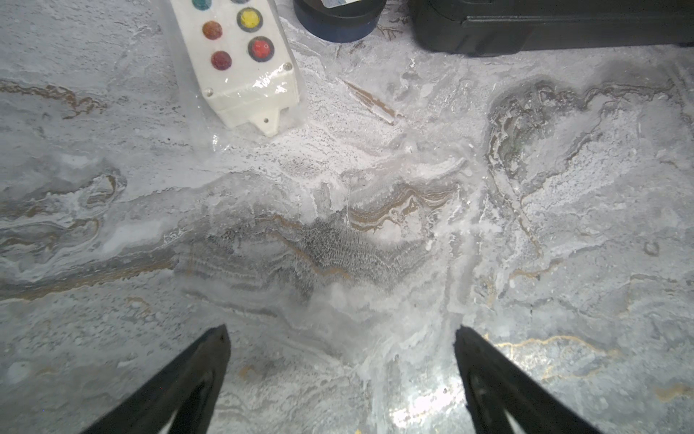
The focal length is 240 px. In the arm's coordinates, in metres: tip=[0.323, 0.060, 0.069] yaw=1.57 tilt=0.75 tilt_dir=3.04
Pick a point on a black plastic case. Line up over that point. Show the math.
Black plastic case: pixel (475, 28)
Going straight down, the gripper lands at: (333, 318)
Gap right in the picture ≈ 0.101 m
Gap up in the picture ≈ 0.185 m
Picture right, in the arm's axes = (cos(yaw), sin(yaw)) = (cos(1.57), sin(1.57)) = (0.001, 1.000)
Picture up, in the arm's axes = (-sin(yaw), cos(yaw)) = (-1.000, 0.001)
Move = gap right × picture right + gap up × picture up = 0.101 × (0.001, 1.000) + 0.185 × (-1.000, 0.001) = (-0.185, 0.101) m
Goal = tip + move = (0.323, 0.060) + (-0.185, 0.101) = (0.138, 0.161) m
Distance to move = √((-0.185)² + 0.101²) = 0.211 m
Lined up already (within 0.02 m)? 0.211 ≥ 0.02, so no
